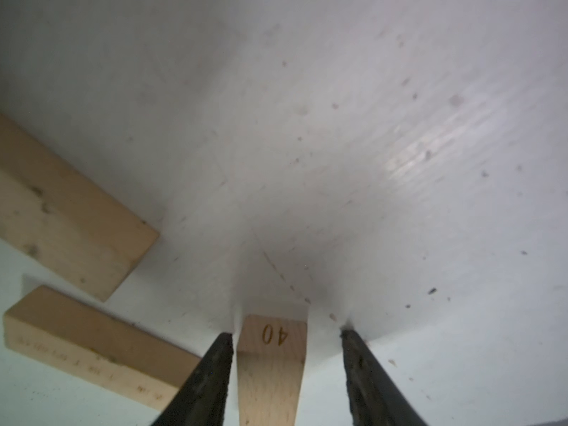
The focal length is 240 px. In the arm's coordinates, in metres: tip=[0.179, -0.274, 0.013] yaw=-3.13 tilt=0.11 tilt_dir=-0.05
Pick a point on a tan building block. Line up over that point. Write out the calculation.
Tan building block: pixel (271, 368)
Where the gripper would land: (290, 344)
Error right in the image ~ -0.006 m
Error up in the image ~ 0.002 m
Image right, in the arm's axes = (cos(yaw), sin(yaw)) = (cos(-3.13), sin(-3.13)) = (-1.000, -0.012)
Image up, in the arm's axes = (-sin(yaw), cos(yaw)) = (0.012, -1.000)
Move = error right * image right + error up * image up = -0.006 * (-1.000, -0.012) + 0.002 * (0.012, -1.000) = (0.006, -0.002) m
New position = tip + move = (0.179, -0.274) + (0.006, -0.002) = (0.185, -0.276) m
Distance to move = sqrt(0.006**2 + (-0.002)**2) = 0.006 m
Lined up already (within 0.02 m)? 0.006 < 0.02, so yes
